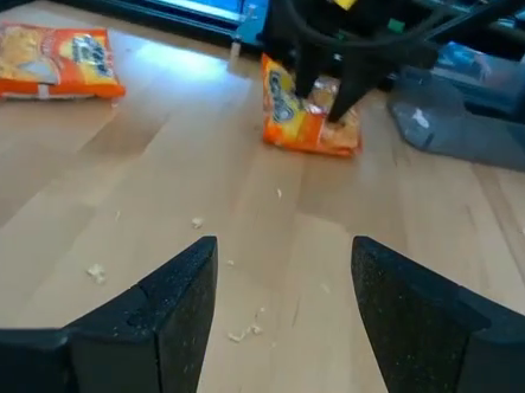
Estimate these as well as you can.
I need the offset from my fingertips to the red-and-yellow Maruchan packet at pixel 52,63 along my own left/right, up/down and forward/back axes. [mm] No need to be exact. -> Left by 202 mm / up by 39 mm / forward by 294 mm.
